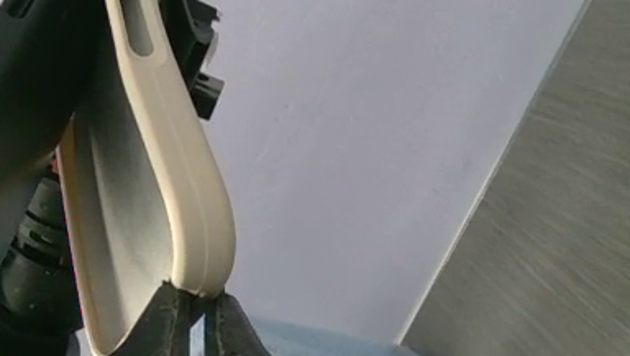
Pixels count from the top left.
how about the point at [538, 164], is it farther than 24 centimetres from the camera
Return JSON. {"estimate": true}
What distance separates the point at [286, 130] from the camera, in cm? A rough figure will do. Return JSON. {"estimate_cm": 66}
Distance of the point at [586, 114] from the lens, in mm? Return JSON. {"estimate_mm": 554}
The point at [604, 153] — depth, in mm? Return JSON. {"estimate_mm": 522}
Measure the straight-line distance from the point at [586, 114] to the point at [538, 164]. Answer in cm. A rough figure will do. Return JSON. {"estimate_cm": 5}
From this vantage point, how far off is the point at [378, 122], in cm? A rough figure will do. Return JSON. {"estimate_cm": 68}
